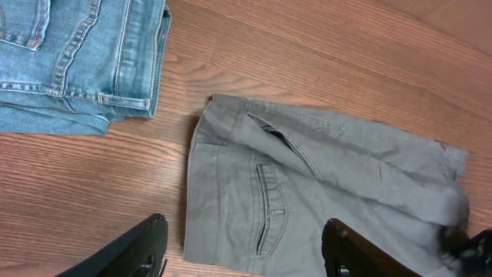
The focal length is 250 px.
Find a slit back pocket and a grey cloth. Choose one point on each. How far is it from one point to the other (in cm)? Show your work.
Slit back pocket: pixel (275, 211), depth ≈ 34.6 cm
Grey cloth: pixel (294, 166), depth ≈ 37.1 cm
Offset across the image ≈ 6.7 cm
Depth offset = 37.1 - 34.6 = 2.5 cm
Straight-line distance = √(offset across the image² + depth offset²) = √(6.7² + 2.5²) = 7.2 cm
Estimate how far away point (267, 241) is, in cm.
34.1
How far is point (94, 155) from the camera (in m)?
0.304
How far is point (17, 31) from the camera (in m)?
0.247
